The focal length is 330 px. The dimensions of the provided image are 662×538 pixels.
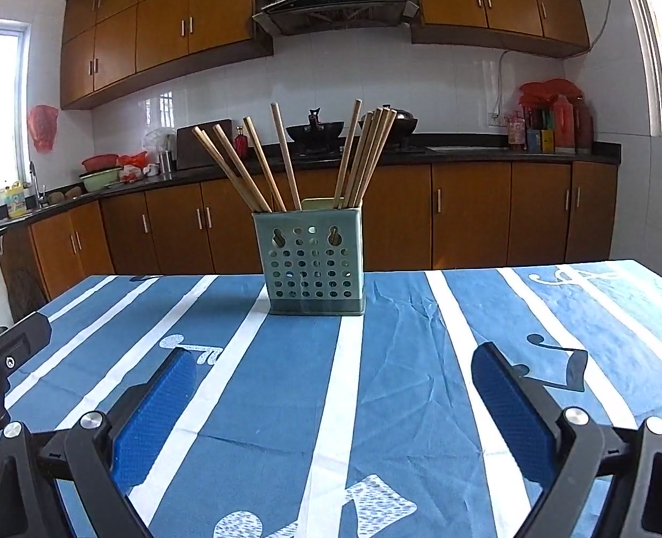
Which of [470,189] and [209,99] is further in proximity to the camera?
[209,99]

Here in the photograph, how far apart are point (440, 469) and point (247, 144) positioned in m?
2.091

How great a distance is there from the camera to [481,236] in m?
1.531

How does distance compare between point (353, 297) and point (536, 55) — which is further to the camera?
point (536, 55)

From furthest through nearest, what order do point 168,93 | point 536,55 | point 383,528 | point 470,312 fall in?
1. point 168,93
2. point 536,55
3. point 470,312
4. point 383,528

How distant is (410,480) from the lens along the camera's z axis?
20.0cm

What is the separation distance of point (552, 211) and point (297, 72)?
170.5 centimetres

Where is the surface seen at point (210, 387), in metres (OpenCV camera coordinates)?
(-0.124, 0.122, 0.310)

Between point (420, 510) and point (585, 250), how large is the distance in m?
1.921

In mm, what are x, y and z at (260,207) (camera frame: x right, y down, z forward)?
(-85, -73, 390)

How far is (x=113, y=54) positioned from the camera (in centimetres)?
148.8

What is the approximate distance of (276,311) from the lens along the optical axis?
45.5cm

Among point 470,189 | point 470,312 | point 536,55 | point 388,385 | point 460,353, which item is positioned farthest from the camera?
point 536,55

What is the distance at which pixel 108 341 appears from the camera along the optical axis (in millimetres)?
385

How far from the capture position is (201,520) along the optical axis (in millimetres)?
169

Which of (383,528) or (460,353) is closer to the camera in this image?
(383,528)

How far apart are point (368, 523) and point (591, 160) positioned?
6.274ft

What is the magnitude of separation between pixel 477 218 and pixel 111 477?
1.662 metres

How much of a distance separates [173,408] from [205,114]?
2317mm

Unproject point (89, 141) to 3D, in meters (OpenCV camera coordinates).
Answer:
(-1.997, -1.012, 2.043)

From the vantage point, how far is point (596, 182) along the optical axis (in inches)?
52.32

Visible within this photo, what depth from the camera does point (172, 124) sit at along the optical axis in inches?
79.18

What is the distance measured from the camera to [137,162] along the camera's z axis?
79.13 inches
